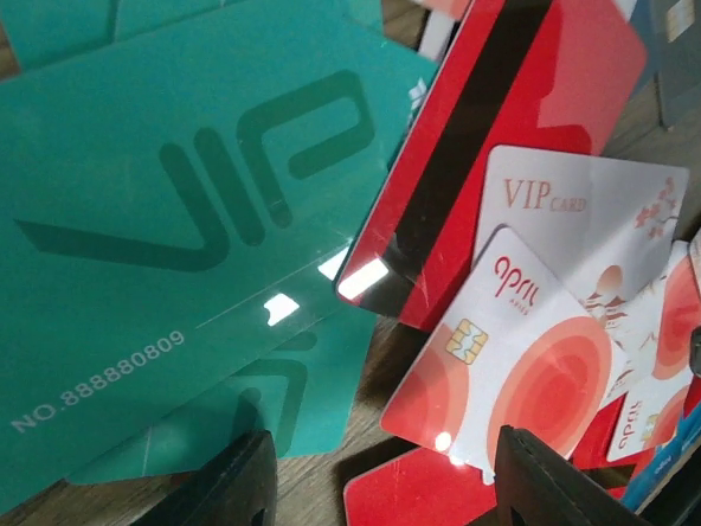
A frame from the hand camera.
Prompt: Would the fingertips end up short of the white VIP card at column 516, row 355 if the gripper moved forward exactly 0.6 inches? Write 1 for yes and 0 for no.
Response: 1

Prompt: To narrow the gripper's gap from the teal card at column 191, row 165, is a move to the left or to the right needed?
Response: Left.

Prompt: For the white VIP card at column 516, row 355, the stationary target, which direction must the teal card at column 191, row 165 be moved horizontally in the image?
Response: Right.

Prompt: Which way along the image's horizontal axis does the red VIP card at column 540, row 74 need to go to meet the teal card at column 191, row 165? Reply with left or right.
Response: Left.

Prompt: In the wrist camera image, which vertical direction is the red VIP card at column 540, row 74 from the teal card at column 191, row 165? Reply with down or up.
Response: Up.

